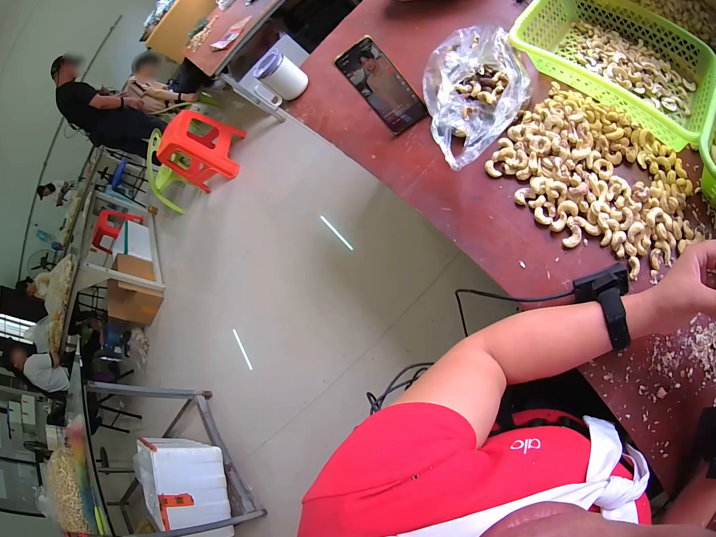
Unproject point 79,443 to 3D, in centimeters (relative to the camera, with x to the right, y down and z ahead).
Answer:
(-95.1, 63.4, 67.5)

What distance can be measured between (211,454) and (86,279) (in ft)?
4.596

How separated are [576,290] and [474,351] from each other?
137 millimetres

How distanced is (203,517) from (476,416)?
1356mm

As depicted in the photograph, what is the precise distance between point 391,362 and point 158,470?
3.324ft

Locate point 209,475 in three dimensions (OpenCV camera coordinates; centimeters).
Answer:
(-59.4, 87.8, 103.7)

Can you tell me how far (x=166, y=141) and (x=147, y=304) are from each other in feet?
3.896

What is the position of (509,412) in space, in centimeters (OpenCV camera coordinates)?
(21.7, 20.2, 38.6)

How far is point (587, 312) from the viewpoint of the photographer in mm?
253

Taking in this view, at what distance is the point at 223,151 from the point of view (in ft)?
5.849

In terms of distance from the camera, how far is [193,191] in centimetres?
213.9

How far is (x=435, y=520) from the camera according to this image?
14.2 centimetres

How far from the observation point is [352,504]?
0.486 feet

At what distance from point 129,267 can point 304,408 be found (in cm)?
178.7

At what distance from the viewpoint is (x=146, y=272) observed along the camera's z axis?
2.103 m

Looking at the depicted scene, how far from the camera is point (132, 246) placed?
221.9 cm

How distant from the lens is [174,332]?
6.153 ft

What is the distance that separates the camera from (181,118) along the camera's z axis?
154.2 centimetres
